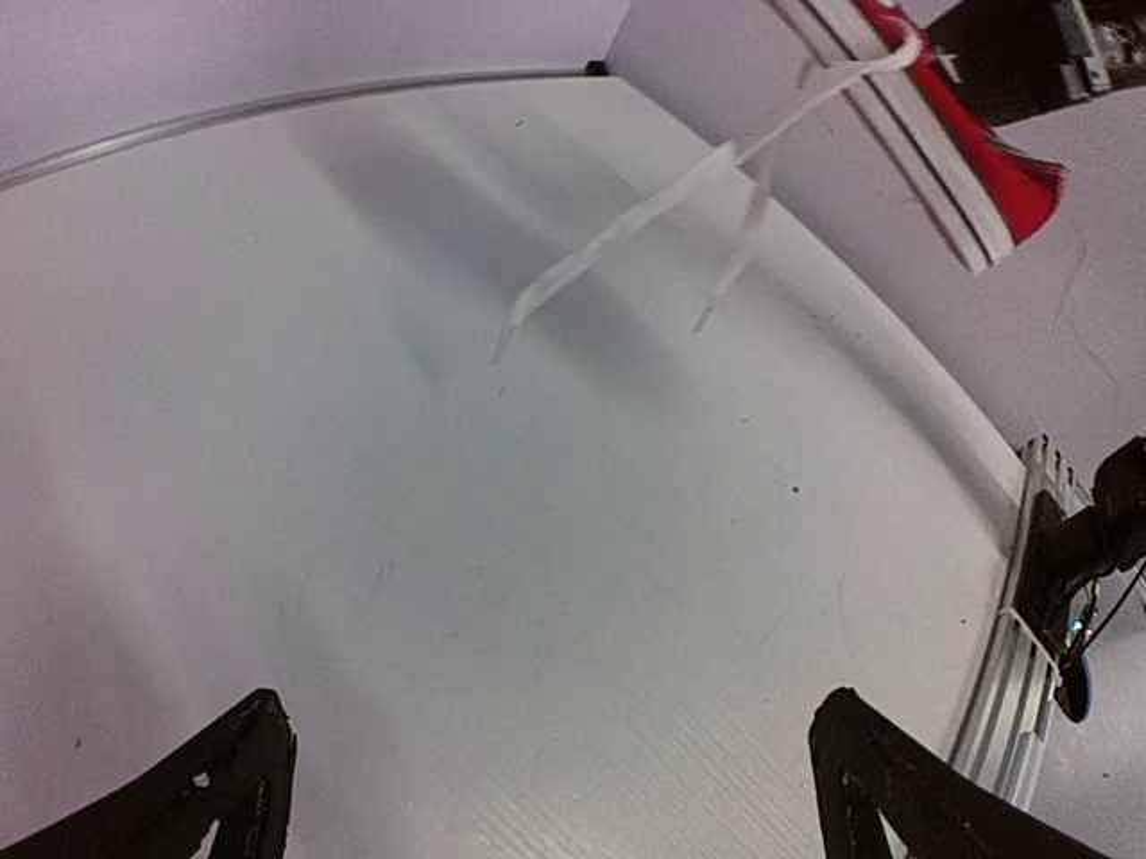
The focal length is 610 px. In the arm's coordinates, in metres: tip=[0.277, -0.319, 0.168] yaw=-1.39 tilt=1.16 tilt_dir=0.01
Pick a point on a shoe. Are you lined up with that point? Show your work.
Shoe: pixel (989, 195)
Spot straight below the gripper: (412, 783)
Offset right in the picture ≈ 0.157 m
Offset up in the picture ≈ 0.171 m
Picture right, in the arm's axes = (cos(yaw), sin(yaw)) = (cos(-1.39), sin(-1.39)) = (0.180, -0.984)
Picture up, in the arm's axes = (-sin(yaw), cos(yaw)) = (0.984, 0.180)
Move = offset right * picture right + offset up * picture up = 0.157 * (0.180, -0.984) + 0.171 * (0.984, 0.180) = (0.197, -0.124) m
Target = tip + move = (0.277, -0.319) + (0.197, -0.124) = (0.474, -0.443) m
Distance to move = sqrt(0.197^2 + (-0.124)^2) = 0.233 m
Lined up (within 0.02 m)? 0.233 >= 0.02, so no
